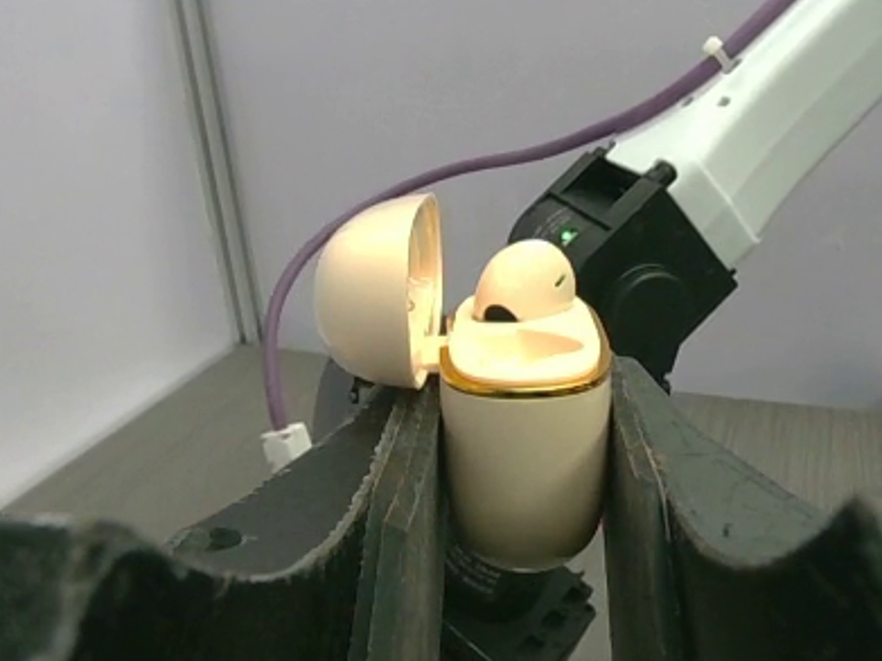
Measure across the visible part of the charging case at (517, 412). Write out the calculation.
Real size: about 5.0 cm
Opposite edges: (375, 209), (596, 525)
Apparent size = sqrt((596 - 375)^2 + (525 - 209)^2) = 386 px
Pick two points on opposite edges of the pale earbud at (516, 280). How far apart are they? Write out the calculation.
Real size: about 1.4 cm
Opposite edges: (479, 280), (574, 280)
Apparent size = 574 - 479 = 95 px
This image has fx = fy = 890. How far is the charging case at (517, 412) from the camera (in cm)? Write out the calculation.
Distance from the camera = focal length * real size / apparent size = 890 * 5.0 / 386 = 11.5 cm
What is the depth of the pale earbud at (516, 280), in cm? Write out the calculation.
Distance from the camera = focal length * real size / apparent size = 890 * 1.4 / 95 = 13.1 cm
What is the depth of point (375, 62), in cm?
87.8
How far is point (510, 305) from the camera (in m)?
0.125
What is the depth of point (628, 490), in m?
0.096
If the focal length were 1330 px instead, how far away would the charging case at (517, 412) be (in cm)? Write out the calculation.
Distance from the camera = focal length * real size / apparent size = 1330 * 5.0 / 386 = 17.2 cm
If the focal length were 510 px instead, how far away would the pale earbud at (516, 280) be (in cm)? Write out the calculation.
Distance from the camera = focal length * real size / apparent size = 510 * 1.4 / 95 = 7.5 cm
